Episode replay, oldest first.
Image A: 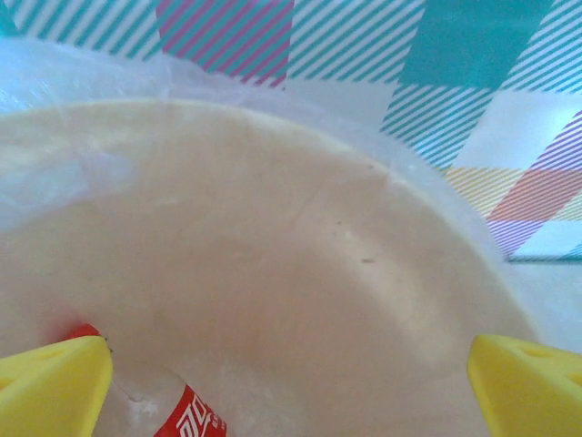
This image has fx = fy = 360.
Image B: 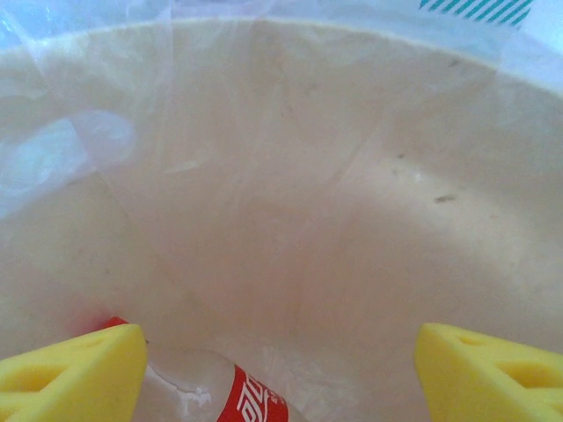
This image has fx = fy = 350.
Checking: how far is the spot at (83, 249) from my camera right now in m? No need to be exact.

0.16

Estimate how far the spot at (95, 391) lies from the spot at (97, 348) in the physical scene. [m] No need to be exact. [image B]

0.01

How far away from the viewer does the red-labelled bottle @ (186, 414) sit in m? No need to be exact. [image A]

0.24

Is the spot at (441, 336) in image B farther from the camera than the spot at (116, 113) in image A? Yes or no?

no

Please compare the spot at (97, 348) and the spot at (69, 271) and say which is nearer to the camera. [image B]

spot at (97, 348)

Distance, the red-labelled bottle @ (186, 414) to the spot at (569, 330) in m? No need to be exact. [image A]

0.47

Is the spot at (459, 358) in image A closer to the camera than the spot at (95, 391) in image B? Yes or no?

no

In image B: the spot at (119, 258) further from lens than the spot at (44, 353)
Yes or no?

yes

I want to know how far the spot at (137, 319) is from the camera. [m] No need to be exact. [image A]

0.26

